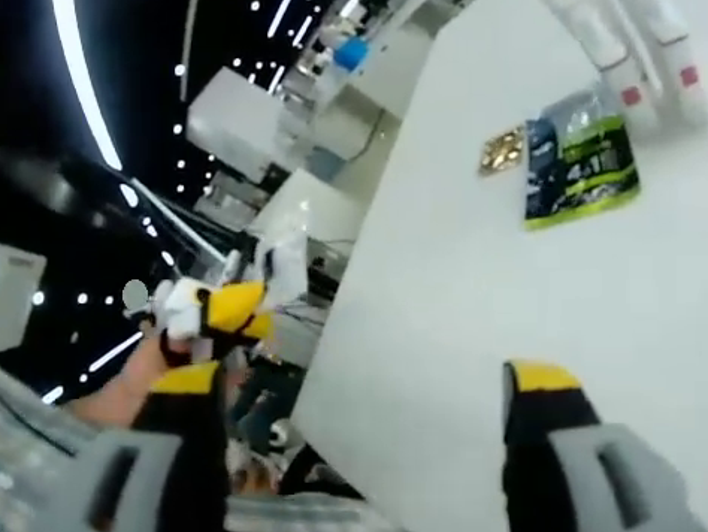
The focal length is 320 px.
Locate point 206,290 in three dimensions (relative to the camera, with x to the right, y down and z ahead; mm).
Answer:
(-150, 28, 294)

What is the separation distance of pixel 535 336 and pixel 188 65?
14.894 feet

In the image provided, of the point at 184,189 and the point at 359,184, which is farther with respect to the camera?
the point at 184,189

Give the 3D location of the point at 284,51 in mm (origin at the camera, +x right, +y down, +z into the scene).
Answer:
(-1248, -3640, 4359)

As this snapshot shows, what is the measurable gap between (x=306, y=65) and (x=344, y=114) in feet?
6.947

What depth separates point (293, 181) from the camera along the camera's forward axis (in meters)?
1.955

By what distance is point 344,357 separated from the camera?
42.2cm

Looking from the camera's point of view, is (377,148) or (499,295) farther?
(377,148)

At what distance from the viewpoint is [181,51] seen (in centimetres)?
269.3

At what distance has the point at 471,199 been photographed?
33.3 centimetres

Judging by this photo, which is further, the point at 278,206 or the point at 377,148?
the point at 377,148

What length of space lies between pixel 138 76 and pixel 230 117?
1.648 metres

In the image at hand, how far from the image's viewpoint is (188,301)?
0.893 ft

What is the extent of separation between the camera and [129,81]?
2.247 meters

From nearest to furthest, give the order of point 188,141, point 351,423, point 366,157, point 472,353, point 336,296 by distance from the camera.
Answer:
point 472,353
point 351,423
point 336,296
point 366,157
point 188,141

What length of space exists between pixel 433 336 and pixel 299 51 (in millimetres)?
5688

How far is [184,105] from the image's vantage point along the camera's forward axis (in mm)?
3705

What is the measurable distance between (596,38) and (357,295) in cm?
43.2

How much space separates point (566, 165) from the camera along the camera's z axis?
219 millimetres

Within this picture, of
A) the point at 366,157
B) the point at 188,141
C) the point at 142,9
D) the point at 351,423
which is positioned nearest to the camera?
the point at 351,423

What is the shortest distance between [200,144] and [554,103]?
518.4 centimetres

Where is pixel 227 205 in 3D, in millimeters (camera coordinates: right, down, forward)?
(-2332, -1064, 5347)

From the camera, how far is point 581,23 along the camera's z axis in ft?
0.359
